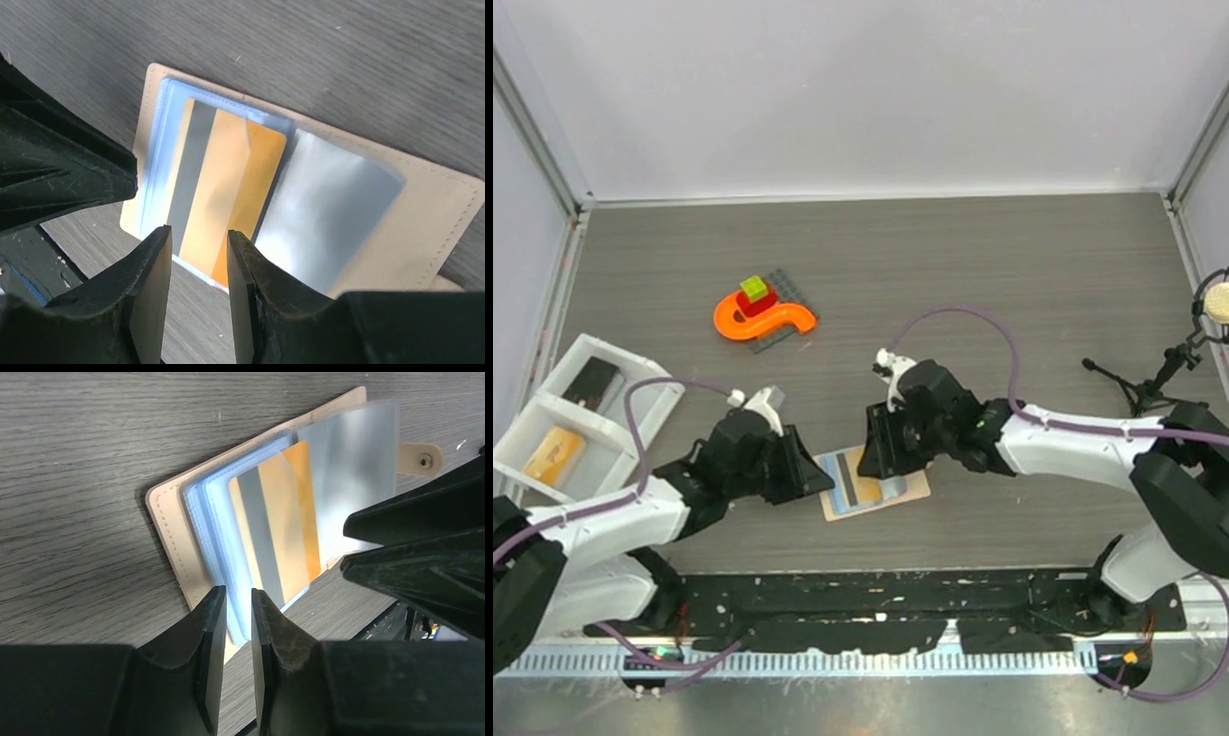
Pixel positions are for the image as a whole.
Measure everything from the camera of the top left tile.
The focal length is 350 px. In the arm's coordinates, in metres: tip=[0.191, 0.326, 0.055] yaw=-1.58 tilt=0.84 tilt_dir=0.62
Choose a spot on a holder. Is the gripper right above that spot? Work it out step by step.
Holder: pixel (426, 212)
Spot straight below the gripper: (229, 219)
Offset right in the picture ≈ 0.081 m
Offset up in the picture ≈ 0.015 m
Picture right, in the arm's axes = (cos(yaw), sin(yaw)) = (cos(-1.58), sin(-1.58)) = (-0.009, -1.000)
Picture up, in the arm's axes = (-sin(yaw), cos(yaw)) = (1.000, -0.009)
Move = offset right · picture right + offset up · picture up = 0.081 · (-0.009, -1.000) + 0.015 · (1.000, -0.009) = (0.014, -0.081) m
New position = tip + move = (0.191, 0.326) + (0.014, -0.081) = (0.205, 0.245) m
Distance to move = √(0.014² + (-0.081)²) = 0.082 m
Lined up (within 0.02 m)? 0.082 ≥ 0.02, so no
